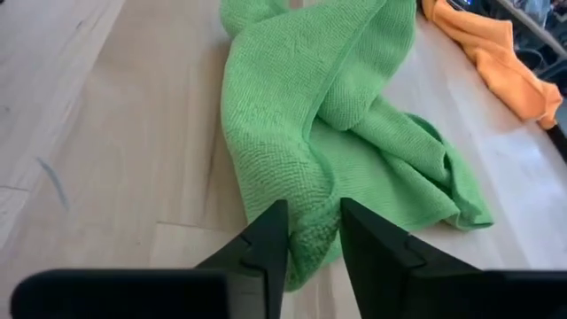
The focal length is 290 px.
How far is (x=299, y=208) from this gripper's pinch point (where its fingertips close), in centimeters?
0.5

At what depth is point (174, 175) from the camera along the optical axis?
142mm

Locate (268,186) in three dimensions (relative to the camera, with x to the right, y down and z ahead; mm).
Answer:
(-7, 10, 119)

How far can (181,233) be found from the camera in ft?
0.426

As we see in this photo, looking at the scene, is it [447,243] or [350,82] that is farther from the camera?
[447,243]

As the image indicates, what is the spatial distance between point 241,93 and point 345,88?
0.074 metres

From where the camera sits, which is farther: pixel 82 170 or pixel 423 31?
pixel 423 31

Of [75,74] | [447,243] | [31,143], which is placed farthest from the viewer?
[447,243]

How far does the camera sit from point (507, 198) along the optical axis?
0.317 metres

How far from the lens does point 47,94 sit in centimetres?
13.1

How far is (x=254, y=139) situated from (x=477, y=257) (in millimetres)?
222

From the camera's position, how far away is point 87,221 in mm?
114

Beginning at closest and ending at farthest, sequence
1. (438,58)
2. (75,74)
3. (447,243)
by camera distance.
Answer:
(75,74)
(447,243)
(438,58)

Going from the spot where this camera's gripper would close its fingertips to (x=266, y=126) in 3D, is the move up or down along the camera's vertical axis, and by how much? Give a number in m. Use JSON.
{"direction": "up", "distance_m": 0.035}

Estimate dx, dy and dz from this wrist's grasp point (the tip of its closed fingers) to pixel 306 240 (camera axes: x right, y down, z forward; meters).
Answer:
(-0.003, 0.009, -0.008)

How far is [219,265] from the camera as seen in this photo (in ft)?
0.193

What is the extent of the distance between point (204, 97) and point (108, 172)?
7.1 centimetres

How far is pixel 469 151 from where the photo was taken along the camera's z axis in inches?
12.84

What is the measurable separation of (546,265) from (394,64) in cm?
26.2

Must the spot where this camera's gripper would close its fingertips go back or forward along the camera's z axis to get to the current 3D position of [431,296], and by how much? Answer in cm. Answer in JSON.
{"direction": "back", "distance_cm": 5.9}

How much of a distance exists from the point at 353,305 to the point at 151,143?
0.137 metres

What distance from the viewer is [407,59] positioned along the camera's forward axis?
14.51 inches

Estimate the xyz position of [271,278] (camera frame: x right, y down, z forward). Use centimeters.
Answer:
(-0.3, 2.7, 6.5)

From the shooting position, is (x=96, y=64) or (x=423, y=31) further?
(x=423, y=31)

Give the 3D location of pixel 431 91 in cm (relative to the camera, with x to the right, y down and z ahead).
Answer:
(18.3, -8.8, 35.6)

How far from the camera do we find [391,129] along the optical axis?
0.209 meters

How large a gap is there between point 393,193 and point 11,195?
210mm
